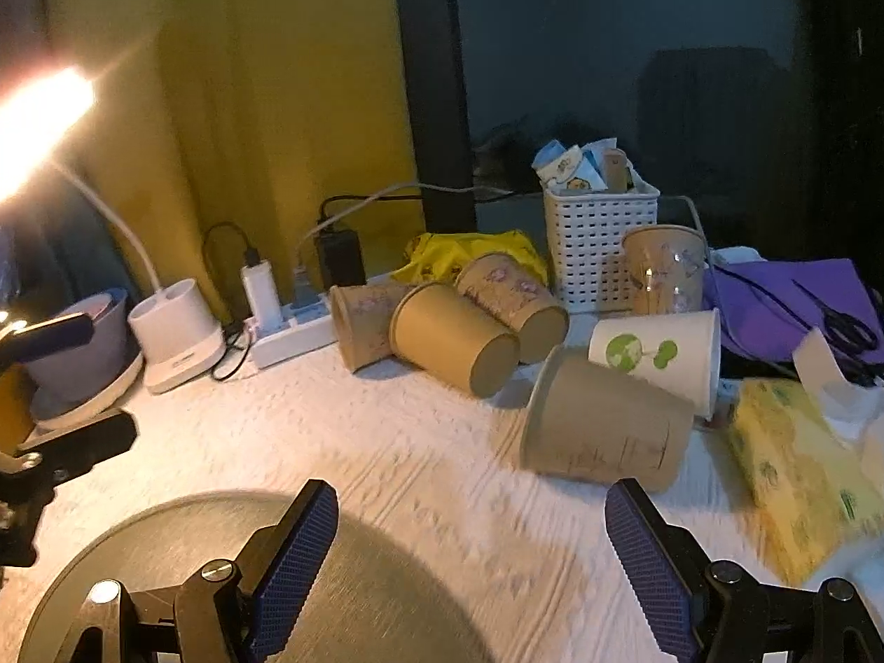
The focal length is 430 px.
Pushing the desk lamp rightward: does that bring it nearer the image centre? Yes
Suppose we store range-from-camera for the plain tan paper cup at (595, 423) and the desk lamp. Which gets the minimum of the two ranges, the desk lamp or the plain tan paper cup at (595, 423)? The plain tan paper cup
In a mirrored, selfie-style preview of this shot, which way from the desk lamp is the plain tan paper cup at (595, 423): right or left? Left
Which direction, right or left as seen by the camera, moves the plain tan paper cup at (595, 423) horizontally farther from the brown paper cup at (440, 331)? Right
